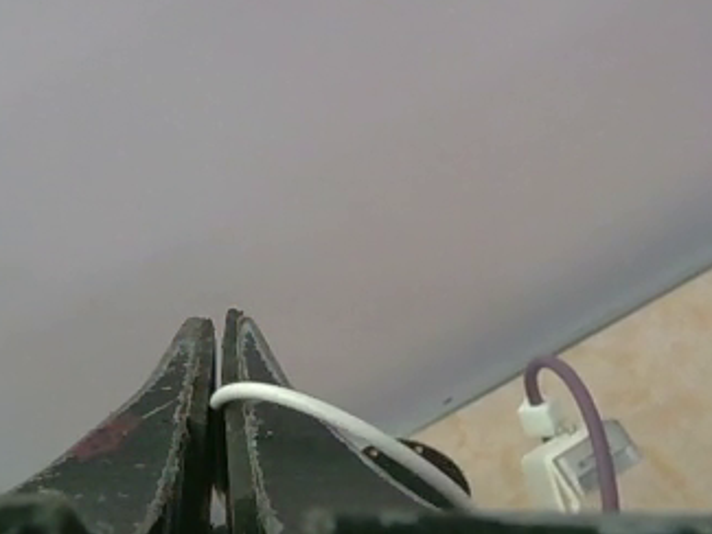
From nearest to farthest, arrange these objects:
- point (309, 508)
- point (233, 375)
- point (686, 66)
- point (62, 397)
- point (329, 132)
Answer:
1. point (309, 508)
2. point (233, 375)
3. point (329, 132)
4. point (62, 397)
5. point (686, 66)

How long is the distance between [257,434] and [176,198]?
23.12 inches

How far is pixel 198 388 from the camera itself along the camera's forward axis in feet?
0.347

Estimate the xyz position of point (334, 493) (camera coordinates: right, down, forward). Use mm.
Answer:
(-2, 20, 78)

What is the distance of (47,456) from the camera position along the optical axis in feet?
2.475

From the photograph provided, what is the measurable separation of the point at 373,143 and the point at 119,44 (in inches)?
8.76

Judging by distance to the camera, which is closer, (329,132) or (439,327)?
(329,132)

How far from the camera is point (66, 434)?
749 mm

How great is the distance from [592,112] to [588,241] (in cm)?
13.7

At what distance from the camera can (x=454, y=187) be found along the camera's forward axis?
755mm

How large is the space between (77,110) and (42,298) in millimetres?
165

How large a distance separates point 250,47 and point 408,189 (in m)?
0.195

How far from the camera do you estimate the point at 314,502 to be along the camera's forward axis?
7.6 cm

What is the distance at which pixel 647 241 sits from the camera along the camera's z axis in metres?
0.875

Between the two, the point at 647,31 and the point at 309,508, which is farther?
the point at 647,31

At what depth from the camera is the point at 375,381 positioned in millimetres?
849

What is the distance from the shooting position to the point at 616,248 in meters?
0.866

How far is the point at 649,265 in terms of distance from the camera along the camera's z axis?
0.896 metres

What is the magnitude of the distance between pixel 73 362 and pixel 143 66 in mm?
268

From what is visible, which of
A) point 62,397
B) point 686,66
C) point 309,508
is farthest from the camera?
point 686,66

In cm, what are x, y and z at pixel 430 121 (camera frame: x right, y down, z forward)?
(5.9, -11.9, 70.9)

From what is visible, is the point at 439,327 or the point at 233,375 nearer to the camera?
the point at 233,375

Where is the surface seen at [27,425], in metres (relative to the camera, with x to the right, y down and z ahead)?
(-0.287, 0.140, 0.728)
